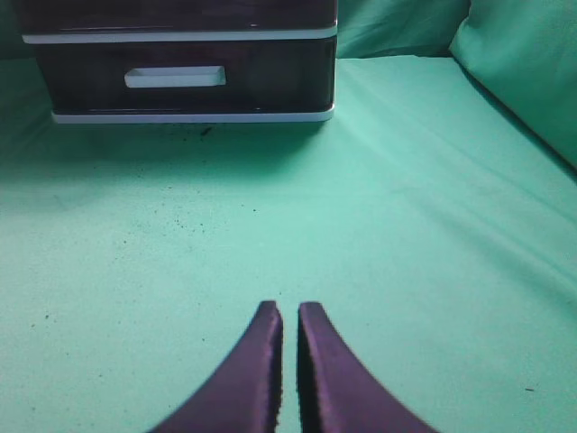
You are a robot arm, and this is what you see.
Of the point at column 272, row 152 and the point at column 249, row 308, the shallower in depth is the point at column 249, row 308.
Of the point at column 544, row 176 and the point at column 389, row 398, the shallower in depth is the point at column 389, row 398.
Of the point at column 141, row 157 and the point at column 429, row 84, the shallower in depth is the point at column 141, row 157.
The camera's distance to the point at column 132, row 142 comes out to 47.7 centimeters.
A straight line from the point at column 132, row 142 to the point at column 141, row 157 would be 3.8 centimeters long.
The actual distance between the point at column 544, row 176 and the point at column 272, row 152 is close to 25.2 centimeters.
